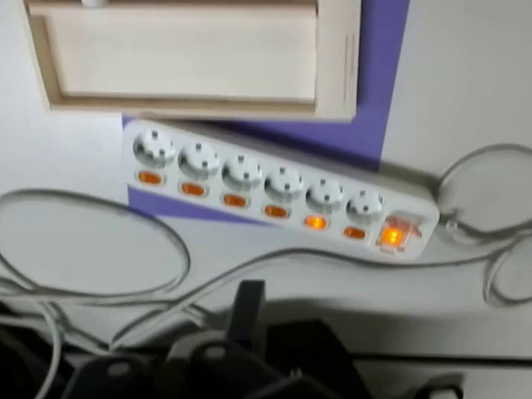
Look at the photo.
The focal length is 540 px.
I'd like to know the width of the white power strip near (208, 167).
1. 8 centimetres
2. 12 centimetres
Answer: 1. 8 centimetres
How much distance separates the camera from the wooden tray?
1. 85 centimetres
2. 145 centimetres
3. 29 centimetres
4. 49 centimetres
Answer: 4. 49 centimetres
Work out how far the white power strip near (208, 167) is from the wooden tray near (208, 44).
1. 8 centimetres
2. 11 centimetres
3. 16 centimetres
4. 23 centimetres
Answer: 2. 11 centimetres
